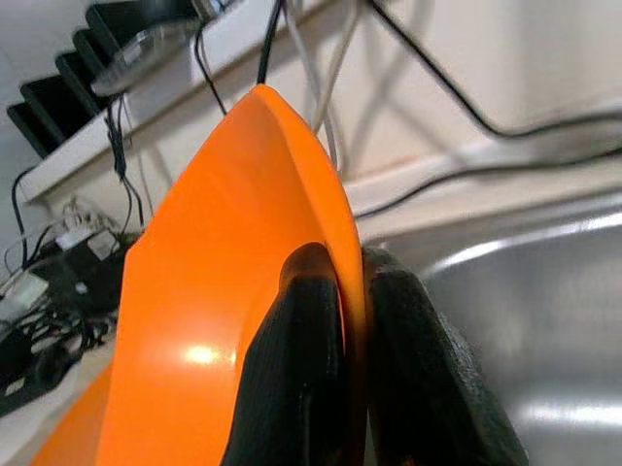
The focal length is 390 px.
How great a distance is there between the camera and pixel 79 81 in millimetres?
552

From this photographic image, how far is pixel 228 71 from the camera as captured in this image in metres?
0.397

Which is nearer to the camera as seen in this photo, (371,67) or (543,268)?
(543,268)

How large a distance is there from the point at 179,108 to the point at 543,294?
1.372 ft

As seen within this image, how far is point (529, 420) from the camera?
31.1 centimetres

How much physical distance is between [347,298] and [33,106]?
0.724 meters

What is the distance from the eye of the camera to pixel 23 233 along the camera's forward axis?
69.9 centimetres

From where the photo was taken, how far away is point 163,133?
0.494 metres

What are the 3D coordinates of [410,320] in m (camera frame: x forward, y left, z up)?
(0.064, -0.016, -0.015)

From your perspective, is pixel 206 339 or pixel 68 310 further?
pixel 68 310

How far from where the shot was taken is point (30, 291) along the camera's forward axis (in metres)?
0.586

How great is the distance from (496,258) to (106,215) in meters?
0.607

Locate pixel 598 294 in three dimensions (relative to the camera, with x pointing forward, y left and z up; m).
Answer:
(0.266, -0.199, -0.046)

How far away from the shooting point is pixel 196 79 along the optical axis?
0.404 m

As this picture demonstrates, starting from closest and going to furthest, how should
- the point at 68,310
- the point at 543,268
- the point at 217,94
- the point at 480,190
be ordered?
the point at 543,268, the point at 480,190, the point at 217,94, the point at 68,310

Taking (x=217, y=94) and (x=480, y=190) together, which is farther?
(x=217, y=94)

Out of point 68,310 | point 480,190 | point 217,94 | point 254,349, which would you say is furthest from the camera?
point 68,310

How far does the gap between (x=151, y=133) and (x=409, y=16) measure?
0.349m

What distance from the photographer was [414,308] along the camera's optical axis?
66 mm

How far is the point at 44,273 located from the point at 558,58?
69.2 cm

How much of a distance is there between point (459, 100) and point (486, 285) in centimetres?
13.5

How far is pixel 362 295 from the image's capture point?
0.074m

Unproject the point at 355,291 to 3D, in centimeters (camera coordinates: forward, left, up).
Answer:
(7.4, -0.8, -1.2)
